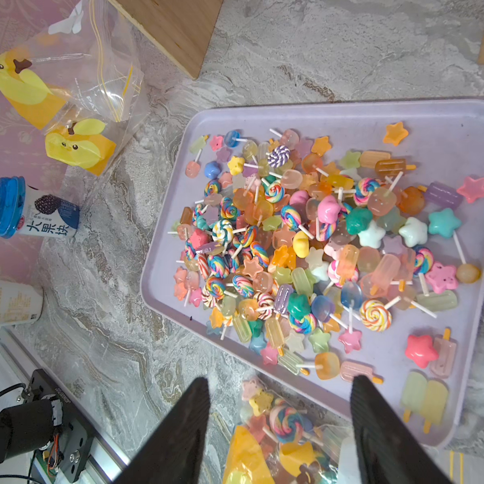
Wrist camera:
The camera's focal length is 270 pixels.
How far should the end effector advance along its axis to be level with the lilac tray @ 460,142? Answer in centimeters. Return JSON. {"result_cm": 18}
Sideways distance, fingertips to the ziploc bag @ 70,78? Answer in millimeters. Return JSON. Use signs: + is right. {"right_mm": -272}
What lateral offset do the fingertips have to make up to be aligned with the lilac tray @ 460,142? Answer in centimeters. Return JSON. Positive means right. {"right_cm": 16}
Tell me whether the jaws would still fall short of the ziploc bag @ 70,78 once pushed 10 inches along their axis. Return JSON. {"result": true}
